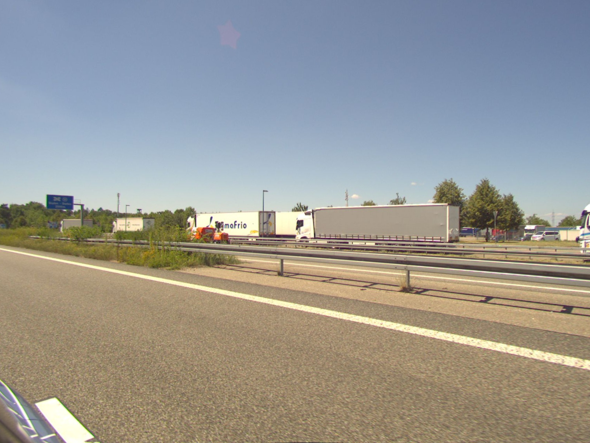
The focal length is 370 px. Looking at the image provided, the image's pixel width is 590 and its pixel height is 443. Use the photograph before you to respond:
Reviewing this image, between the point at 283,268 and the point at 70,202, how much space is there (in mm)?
83552

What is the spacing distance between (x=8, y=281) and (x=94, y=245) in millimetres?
10239

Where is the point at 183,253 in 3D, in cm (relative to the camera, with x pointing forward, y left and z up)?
(1407, 417, -118)

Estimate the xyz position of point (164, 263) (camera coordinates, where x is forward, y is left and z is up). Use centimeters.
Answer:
(1299, 453, -141)

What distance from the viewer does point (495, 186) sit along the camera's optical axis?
47765 mm

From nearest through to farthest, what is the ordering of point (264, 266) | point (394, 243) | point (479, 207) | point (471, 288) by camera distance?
point (471, 288) < point (264, 266) < point (394, 243) < point (479, 207)

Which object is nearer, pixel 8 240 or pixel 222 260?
pixel 222 260

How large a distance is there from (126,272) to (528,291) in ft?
36.5

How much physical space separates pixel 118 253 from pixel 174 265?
4833 millimetres

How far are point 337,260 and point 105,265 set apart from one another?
937 cm

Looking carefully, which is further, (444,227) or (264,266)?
(444,227)

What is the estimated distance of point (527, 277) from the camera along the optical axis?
242 inches

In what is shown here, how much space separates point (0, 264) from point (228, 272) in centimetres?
1017

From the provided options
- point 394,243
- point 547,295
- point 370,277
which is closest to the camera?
point 547,295

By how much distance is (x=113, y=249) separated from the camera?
17.3 metres

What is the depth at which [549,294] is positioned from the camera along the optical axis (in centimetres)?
755

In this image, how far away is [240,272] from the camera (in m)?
11.5

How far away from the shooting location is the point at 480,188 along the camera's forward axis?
47.5 metres

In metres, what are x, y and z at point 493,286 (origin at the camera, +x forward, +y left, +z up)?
(8.67, -4.80, -1.52)

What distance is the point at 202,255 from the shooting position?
13640mm

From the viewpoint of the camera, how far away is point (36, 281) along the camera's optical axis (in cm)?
1023

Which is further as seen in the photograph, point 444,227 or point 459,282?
point 444,227

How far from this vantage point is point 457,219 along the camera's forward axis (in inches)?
1171
